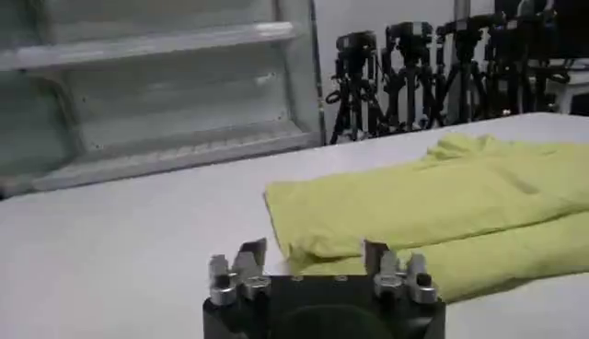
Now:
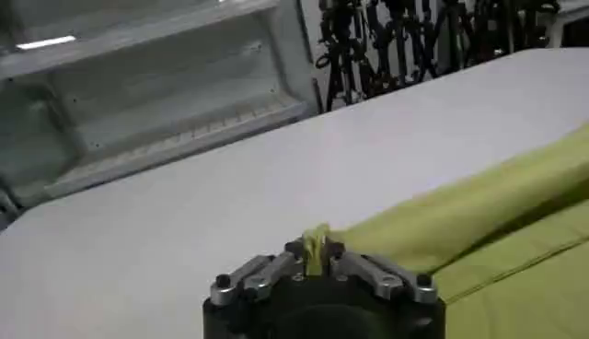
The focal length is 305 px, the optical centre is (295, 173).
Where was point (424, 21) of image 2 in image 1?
[437, 73]
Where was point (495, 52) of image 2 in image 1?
[504, 112]
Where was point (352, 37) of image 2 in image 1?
[365, 78]
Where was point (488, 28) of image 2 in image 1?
[498, 88]
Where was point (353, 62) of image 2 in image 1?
[363, 102]
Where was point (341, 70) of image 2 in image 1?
[350, 108]
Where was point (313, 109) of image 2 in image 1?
[317, 141]
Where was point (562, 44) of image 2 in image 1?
[571, 112]
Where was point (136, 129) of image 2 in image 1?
[139, 136]
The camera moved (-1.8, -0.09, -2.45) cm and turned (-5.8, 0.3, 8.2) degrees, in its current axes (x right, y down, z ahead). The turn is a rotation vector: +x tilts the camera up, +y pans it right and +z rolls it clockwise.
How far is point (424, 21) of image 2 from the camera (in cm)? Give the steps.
Same point in image 1: (437, 73)
Lens distortion: small
Corrected for the turn = (437, 73) rotated by (5.8, -0.3, -8.2) degrees = (423, 18)
Shift in y = 18 - 21 = -3 px, too small to triangulate
Depth by eye ≈ 142.6 cm
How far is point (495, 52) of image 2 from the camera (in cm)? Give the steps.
Same point in image 1: (504, 112)
Lens distortion: small
Corrected for the turn = (504, 112) rotated by (5.8, -0.3, -8.2) degrees = (495, 49)
Shift in y = 49 - 52 = -3 px, too small to triangulate
Depth by eye ≈ 124.7 cm
